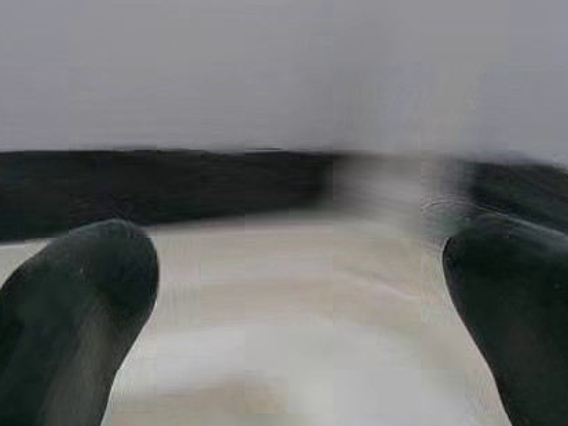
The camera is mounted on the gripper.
How far does pixel (527, 320) lie from the point of view of this shot in centimeters? Answer in JSON.
Answer:
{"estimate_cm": 7.8}
Estimate depth: pixel (535, 246). Measure in centimeters. Answer in JSON.
Answer:
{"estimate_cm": 8.2}
Depth ordering question: pixel (504, 226) in front of pixel (91, 292) relative to the camera? Answer in JSON.
Answer:
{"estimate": false}
How far is pixel (542, 324) from where the picture was taken in centimeters? Answer in JSON.
Answer:
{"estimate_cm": 7.4}
Find the distance between pixel (488, 264) and the camera. Measure in centimeters. Answer in JSON.
Answer:
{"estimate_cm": 9.0}
what's the real distance pixel (91, 292) to pixel (535, 246)
Measure in centimeters. Answer in JSON.
Answer:
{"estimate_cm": 6.2}
Checking: how far is pixel (549, 340) from my camera right now in centimeters? Answer in JSON.
Answer:
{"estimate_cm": 7.3}
